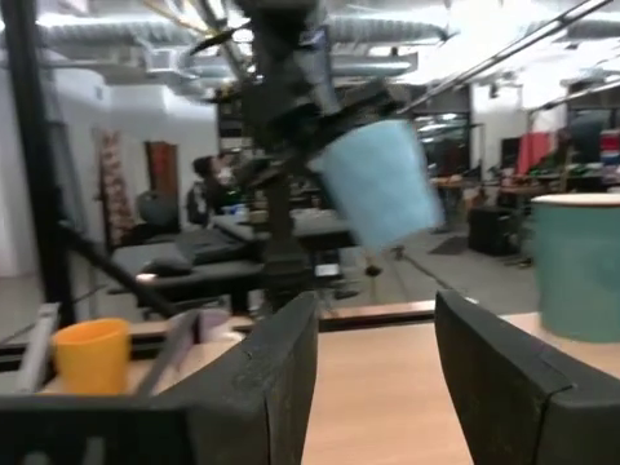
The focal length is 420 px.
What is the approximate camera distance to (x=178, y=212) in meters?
3.701

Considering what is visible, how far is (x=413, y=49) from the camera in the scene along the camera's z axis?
4418 millimetres

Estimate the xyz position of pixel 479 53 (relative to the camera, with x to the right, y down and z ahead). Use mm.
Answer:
(1802, -1896, 4284)

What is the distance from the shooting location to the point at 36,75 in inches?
26.36

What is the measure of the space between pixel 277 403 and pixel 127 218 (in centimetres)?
421.6

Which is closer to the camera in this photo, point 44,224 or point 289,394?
point 289,394

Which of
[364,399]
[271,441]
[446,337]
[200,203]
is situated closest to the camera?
[271,441]

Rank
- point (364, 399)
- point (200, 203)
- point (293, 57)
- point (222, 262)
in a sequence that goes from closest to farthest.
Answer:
point (364, 399)
point (293, 57)
point (222, 262)
point (200, 203)

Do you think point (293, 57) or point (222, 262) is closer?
point (293, 57)

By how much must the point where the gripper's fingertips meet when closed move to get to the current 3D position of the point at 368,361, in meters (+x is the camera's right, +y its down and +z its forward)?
(0.030, 0.087, 0.232)

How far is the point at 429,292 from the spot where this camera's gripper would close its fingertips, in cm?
318.1

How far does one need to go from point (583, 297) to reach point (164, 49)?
184.27 inches

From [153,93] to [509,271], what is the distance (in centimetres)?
414.1

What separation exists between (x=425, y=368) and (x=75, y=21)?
179.55 inches

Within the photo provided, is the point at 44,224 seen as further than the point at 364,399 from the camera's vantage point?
Yes

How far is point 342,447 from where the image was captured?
23.4 centimetres

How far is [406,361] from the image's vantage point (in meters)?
0.335

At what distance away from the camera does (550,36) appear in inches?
152.11

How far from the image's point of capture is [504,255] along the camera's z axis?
4063mm

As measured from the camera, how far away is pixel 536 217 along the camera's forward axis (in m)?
0.352

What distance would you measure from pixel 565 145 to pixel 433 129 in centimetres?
146.1

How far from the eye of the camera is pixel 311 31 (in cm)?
38.1

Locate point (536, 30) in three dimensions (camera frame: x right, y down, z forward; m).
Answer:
(2.186, -1.950, 3.846)

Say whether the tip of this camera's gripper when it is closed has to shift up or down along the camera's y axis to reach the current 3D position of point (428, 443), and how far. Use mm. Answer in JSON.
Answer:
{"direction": "down", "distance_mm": 101}

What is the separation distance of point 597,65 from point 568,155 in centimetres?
137.5

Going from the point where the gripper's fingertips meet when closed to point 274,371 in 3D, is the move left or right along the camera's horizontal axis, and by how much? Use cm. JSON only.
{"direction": "left", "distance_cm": 2.4}

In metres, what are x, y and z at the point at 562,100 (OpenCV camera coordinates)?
(2.770, -1.453, 4.357)
